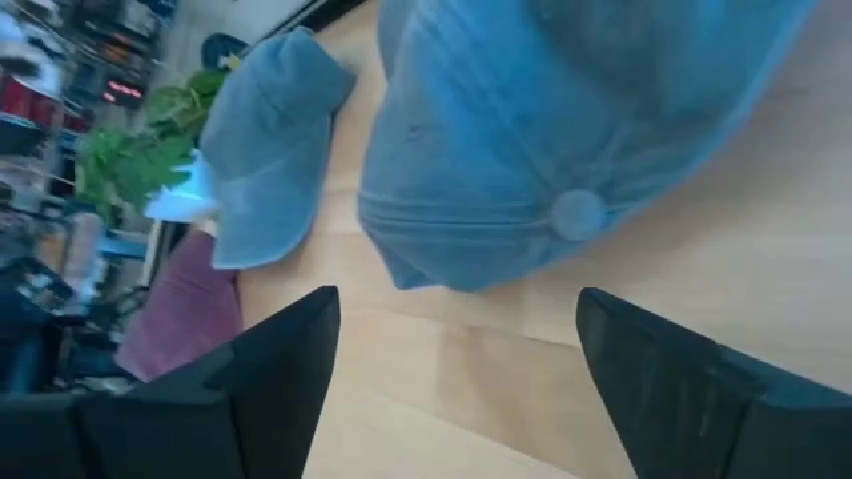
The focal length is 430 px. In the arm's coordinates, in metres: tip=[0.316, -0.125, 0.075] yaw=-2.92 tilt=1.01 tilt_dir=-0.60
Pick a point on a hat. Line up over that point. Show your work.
Hat: pixel (561, 121)
Going straight down, the gripper lands at: (623, 335)
Gap right in the picture ≈ 0.008 m, after correcting for the viewing angle (in raw pixels, the point is left of the landing spot)
Gap up in the picture ≈ 0.070 m
Picture right, in the arm's axes = (cos(yaw), sin(yaw)) = (cos(-2.92), sin(-2.92)) = (-0.976, -0.220)
Picture up, in the arm's axes = (-sin(yaw), cos(yaw)) = (0.220, -0.976)
Move = gap right * picture right + gap up * picture up = 0.008 * (-0.976, -0.220) + 0.070 * (0.220, -0.976) = (0.008, -0.070) m
Target = tip + move = (0.316, -0.125) + (0.008, -0.070) = (0.324, -0.195) m
Length of the move = sqrt(0.008^2 + (-0.070)^2) = 0.070 m
Lined up before the move (within 0.02 m)? 0.070 >= 0.02, so no
